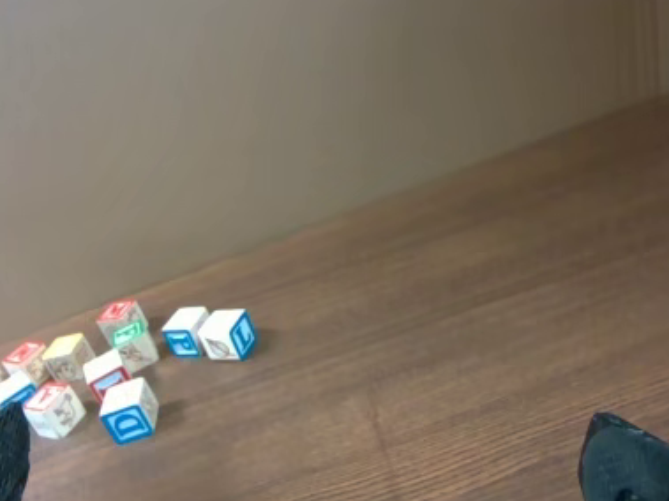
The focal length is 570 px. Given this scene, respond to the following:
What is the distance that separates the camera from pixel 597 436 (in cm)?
9.4

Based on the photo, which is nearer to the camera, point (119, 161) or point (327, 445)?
point (327, 445)

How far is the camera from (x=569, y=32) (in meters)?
0.62

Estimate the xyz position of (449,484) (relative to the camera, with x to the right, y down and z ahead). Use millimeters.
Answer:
(59, 122, 306)

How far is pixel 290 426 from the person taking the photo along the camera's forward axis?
376 millimetres

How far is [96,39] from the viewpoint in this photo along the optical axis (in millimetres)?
524

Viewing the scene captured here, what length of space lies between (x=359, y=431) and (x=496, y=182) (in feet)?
1.11

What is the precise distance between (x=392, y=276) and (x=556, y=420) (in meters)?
0.21

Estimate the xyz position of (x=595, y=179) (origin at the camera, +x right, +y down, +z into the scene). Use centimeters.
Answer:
(24.4, -6.7, 54.5)

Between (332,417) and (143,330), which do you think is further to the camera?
(143,330)

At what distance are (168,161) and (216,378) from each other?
0.25 meters

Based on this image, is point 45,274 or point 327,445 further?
point 45,274

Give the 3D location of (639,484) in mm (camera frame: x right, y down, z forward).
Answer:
(42, 32, 82)

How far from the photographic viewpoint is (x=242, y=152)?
598 mm

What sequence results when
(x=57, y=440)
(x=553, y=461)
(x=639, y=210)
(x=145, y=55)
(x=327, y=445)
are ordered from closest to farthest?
(x=553, y=461), (x=327, y=445), (x=57, y=440), (x=639, y=210), (x=145, y=55)

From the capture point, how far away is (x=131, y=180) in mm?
584

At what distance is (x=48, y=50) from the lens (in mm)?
519

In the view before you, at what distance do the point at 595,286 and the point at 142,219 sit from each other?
0.44 meters

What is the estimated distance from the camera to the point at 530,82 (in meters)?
0.64

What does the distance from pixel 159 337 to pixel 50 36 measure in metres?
0.30

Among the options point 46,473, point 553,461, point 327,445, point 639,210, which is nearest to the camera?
point 553,461

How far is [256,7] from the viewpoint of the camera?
21.49 inches

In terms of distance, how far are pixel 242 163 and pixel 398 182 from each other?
0.18 metres
